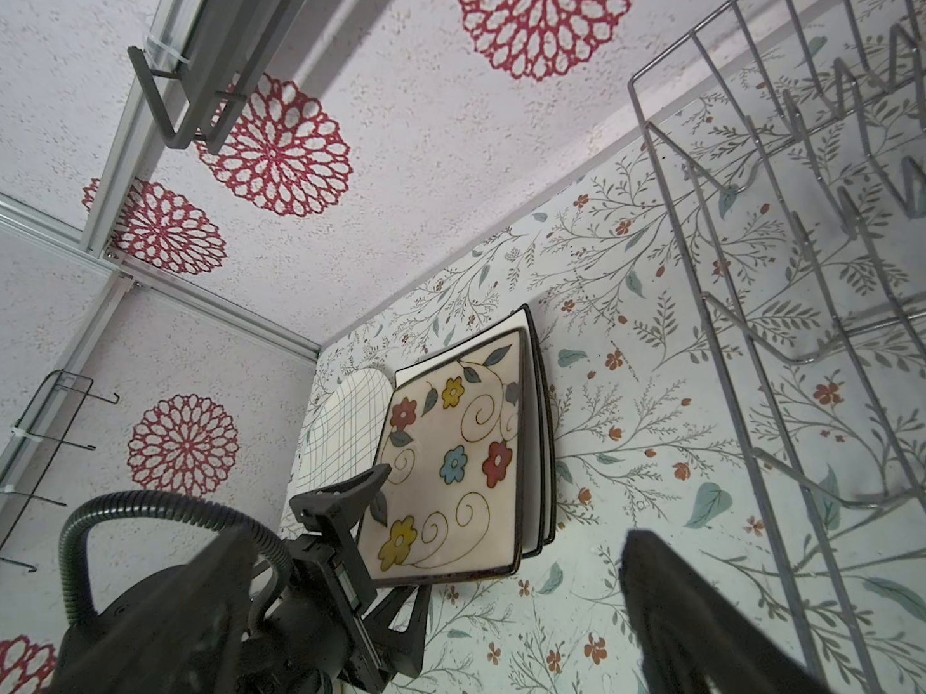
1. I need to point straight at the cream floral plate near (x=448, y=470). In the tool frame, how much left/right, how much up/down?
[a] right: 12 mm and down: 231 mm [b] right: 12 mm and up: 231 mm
[a] right: 12 mm and down: 231 mm
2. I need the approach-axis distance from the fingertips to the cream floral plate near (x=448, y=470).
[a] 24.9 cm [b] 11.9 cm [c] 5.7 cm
[a] 24.9 cm
